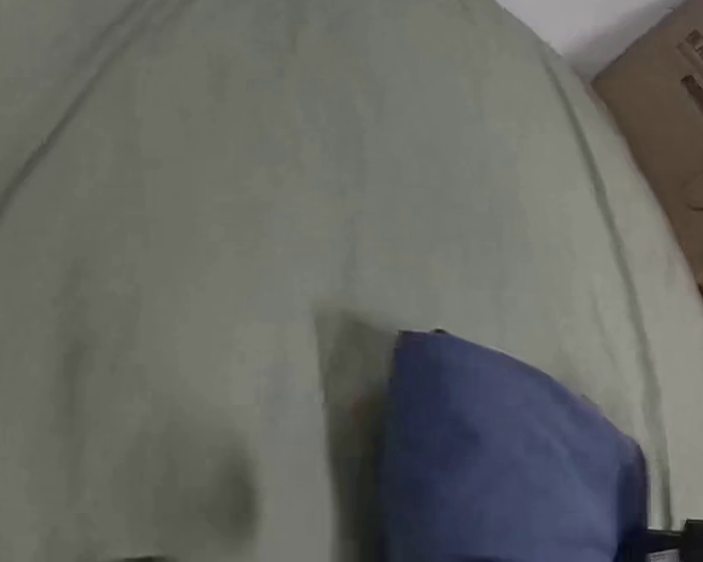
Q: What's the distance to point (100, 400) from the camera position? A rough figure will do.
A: 5 in.
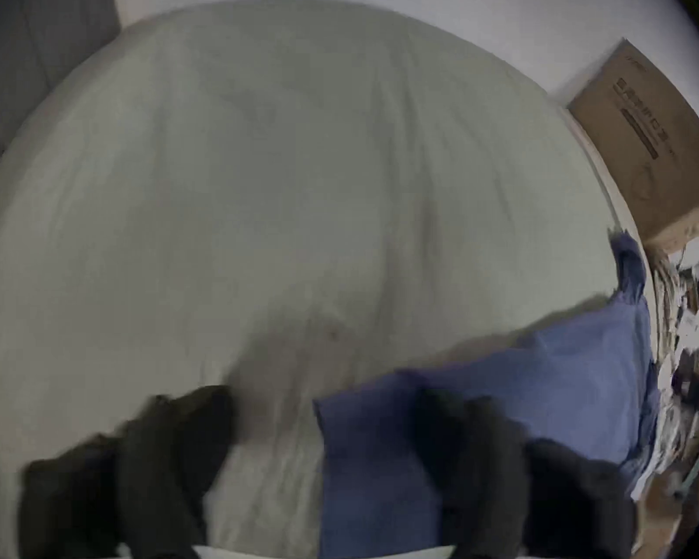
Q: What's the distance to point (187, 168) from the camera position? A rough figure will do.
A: 5 in.
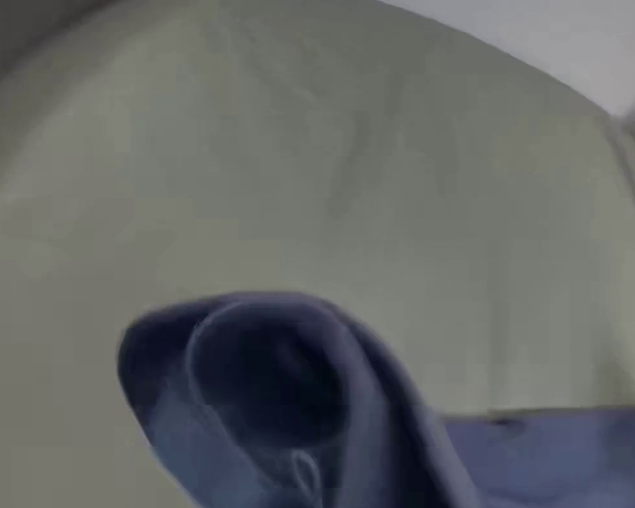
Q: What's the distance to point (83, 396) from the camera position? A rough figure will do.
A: 7 in.
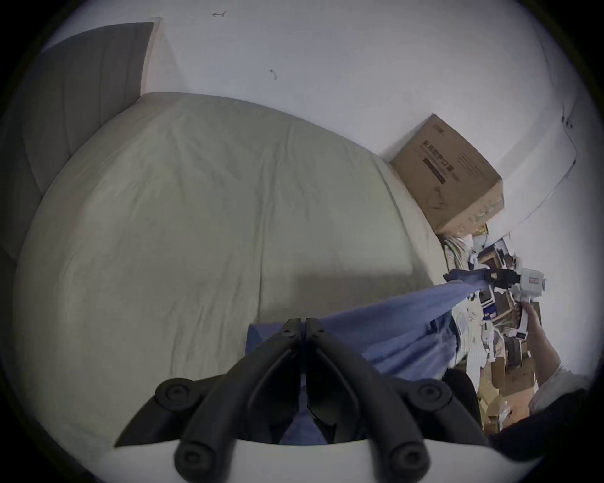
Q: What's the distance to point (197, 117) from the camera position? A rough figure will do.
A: 16 in.
